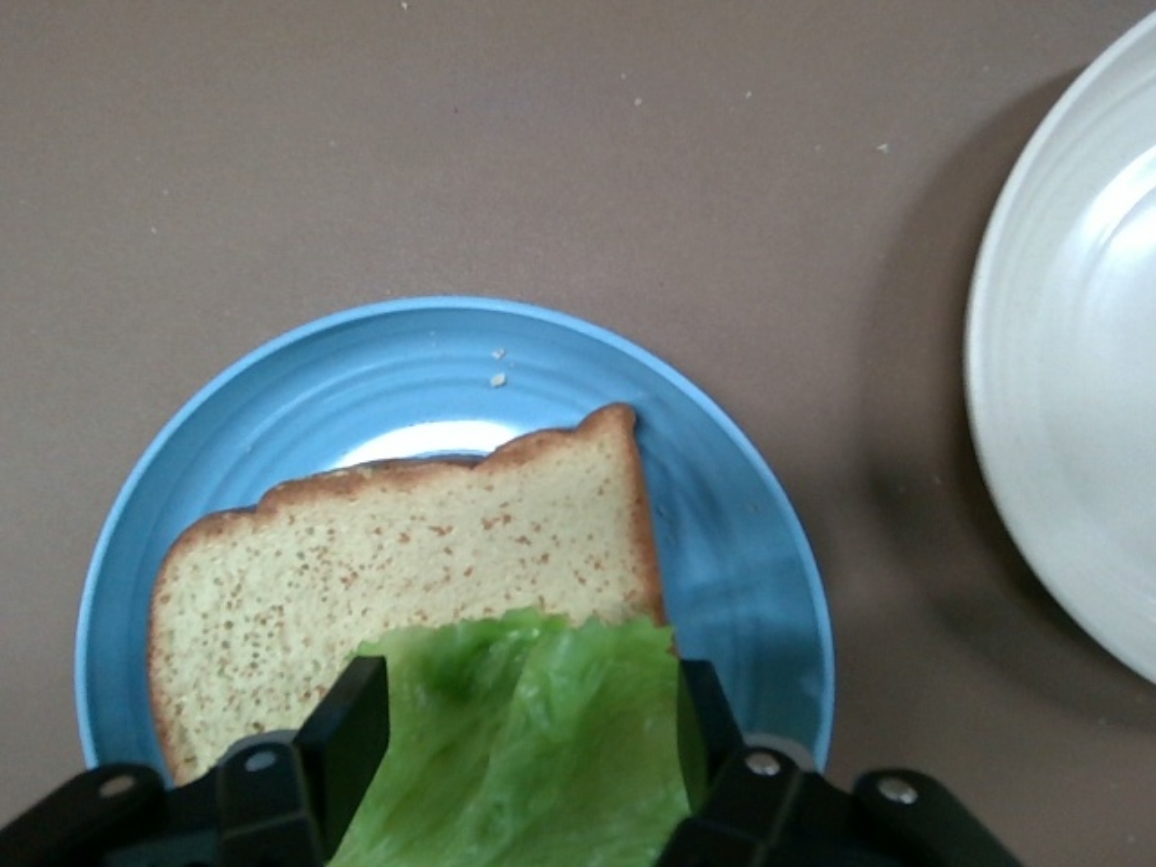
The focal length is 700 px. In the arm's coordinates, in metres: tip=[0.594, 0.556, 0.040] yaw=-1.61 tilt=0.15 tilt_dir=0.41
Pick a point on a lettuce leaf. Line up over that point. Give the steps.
Lettuce leaf: at (531, 754)
Going straight down, the gripper lands at: (539, 683)
Offset right in the image ≈ -0.001 m
Offset up in the image ≈ -0.016 m
Image right, in the arm's axes = (cos(yaw), sin(yaw)) = (cos(-1.61), sin(-1.61)) = (-0.039, -0.999)
Image up, in the arm's axes = (-sin(yaw), cos(yaw)) = (0.999, -0.039)
Move = offset right * image right + offset up * image up = -0.001 * (-0.039, -0.999) + (-0.016) * (0.999, -0.039) = (-0.016, 0.002) m
New position = tip + move = (0.594, 0.556) + (-0.016, 0.002) = (0.578, 0.558) m
Length of the move = sqrt((-0.016)^2 + 0.002^2) = 0.016 m
Already lined up (within 0.02 m)? 0.016 < 0.02, so yes
